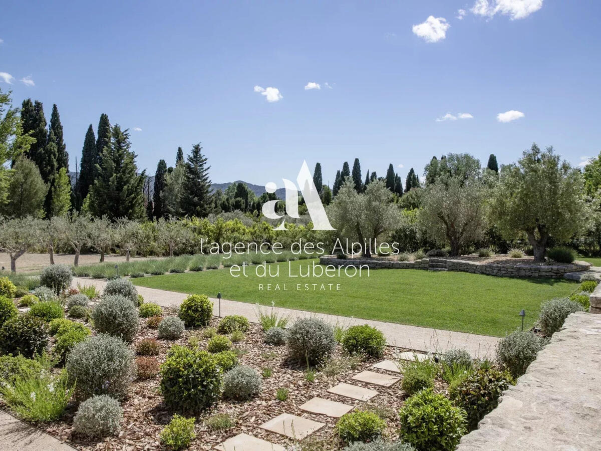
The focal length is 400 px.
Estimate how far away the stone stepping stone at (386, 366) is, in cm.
519.5
